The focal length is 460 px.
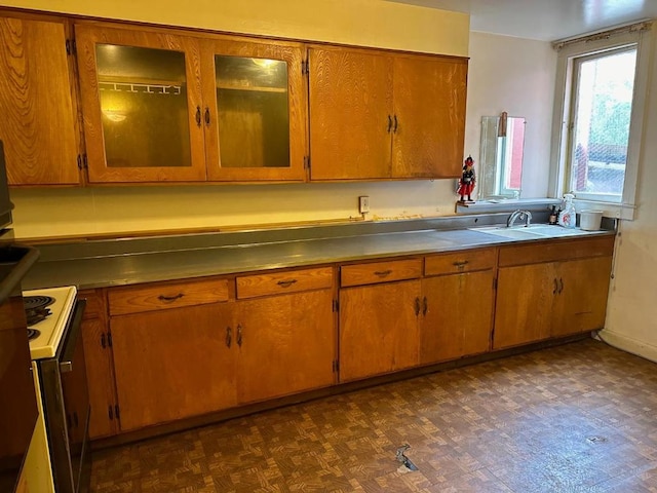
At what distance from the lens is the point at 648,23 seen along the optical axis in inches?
122

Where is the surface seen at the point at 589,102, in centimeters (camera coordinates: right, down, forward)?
(207, -114, 364)

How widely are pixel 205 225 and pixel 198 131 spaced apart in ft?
1.97

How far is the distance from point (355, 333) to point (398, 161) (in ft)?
3.64

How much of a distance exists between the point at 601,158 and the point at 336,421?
113 inches

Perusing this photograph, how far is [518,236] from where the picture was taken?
3.24 m

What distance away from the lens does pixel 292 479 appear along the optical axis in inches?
80.4

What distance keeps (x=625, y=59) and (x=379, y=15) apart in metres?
1.91

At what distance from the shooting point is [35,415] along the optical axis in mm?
1150

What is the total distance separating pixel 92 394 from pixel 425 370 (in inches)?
77.0

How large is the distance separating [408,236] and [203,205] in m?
1.38

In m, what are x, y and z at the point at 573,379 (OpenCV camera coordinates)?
(1.57, 0.86, 2.96)

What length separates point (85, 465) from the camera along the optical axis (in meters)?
1.79

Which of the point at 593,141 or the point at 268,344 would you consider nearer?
the point at 268,344

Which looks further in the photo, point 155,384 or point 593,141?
point 593,141

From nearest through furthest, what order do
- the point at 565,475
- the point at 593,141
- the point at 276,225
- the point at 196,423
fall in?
the point at 565,475 → the point at 196,423 → the point at 276,225 → the point at 593,141

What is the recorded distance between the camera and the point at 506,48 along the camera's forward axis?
356cm

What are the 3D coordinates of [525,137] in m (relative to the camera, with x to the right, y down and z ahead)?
(1.61, -0.90, 3.77)

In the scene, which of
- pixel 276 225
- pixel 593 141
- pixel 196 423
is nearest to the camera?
pixel 196 423

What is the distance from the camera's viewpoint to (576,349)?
344 cm

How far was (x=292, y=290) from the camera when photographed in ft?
8.10

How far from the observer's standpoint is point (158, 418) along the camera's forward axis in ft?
7.47

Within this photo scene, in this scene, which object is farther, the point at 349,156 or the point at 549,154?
the point at 549,154
